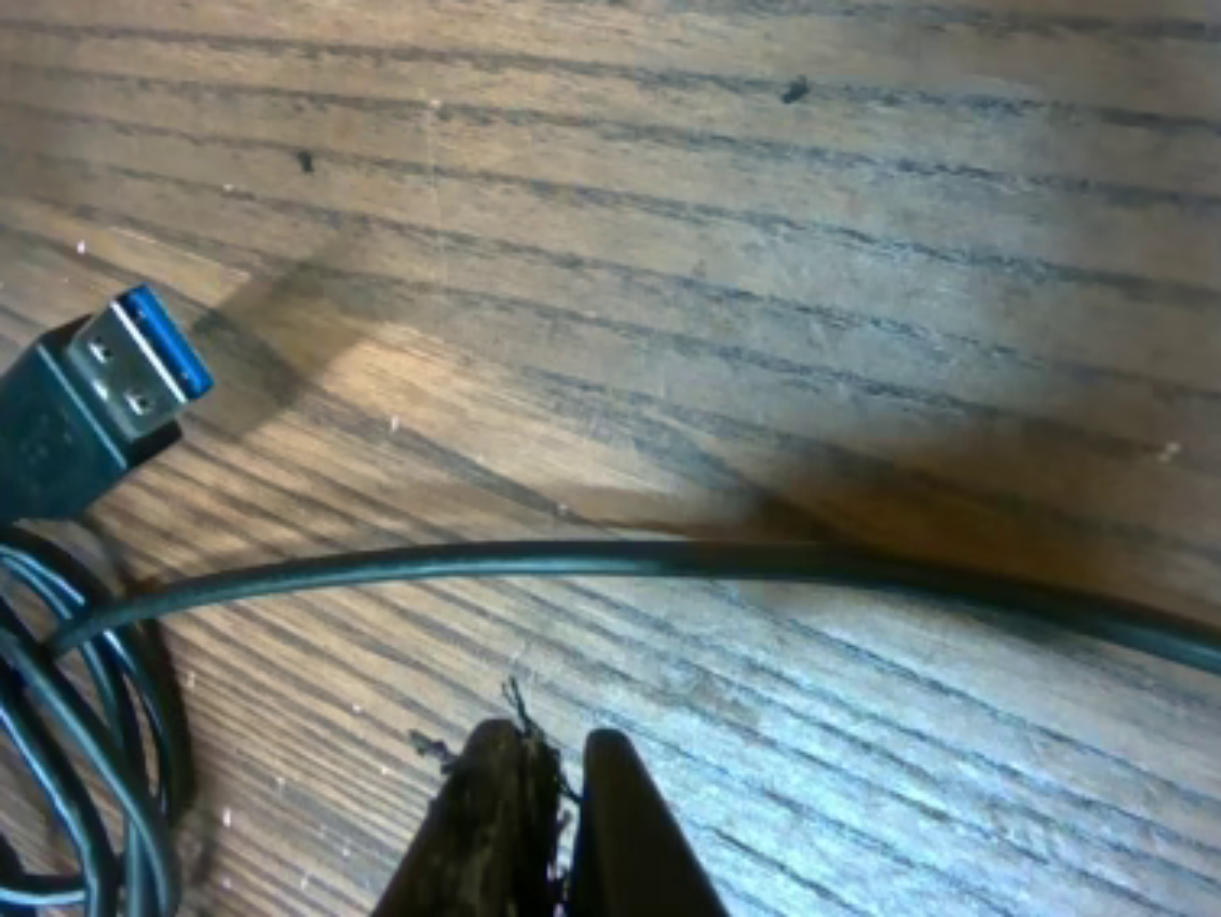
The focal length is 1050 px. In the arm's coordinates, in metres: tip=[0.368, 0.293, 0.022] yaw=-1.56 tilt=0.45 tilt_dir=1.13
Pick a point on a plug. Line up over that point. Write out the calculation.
Plug: pixel (98, 387)
Going straight down, the gripper lands at: (673, 645)
Offset right in the picture ≈ -0.052 m
Offset up in the picture ≈ 0.031 m
Picture right, in the arm's axes = (cos(yaw), sin(yaw)) = (cos(-1.56), sin(-1.56)) = (0.011, -1.000)
Picture up, in the arm's axes = (-sin(yaw), cos(yaw)) = (1.000, 0.011)
Move = offset right * picture right + offset up * picture up = -0.052 * (0.011, -1.000) + 0.031 * (1.000, 0.011) = (0.030, 0.052) m
Target = tip + move = (0.368, 0.293) + (0.030, 0.052) = (0.398, 0.345) m
Distance to move = sqrt(0.030^2 + 0.052^2) = 0.060 m
Lined up before moving (within 0.02 m)? 0.060 >= 0.02, so no
